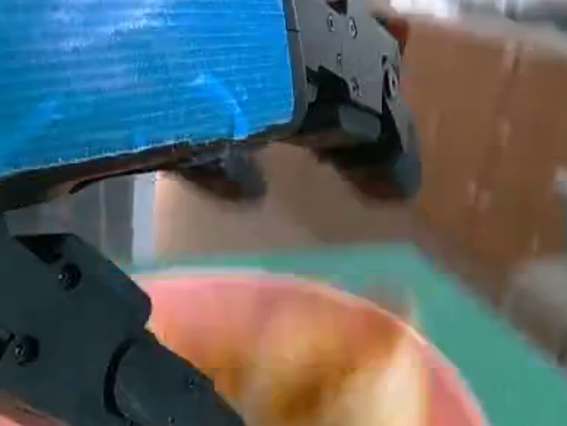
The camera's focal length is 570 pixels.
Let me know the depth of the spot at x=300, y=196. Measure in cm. 242.1 centimeters
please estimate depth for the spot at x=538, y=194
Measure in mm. 1814 millimeters
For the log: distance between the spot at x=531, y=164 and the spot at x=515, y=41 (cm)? 41.6 centimeters
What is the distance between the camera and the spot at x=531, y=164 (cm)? 184.3 centimeters
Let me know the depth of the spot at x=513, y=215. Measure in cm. 190.7 centimeters
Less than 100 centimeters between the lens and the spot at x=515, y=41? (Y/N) N
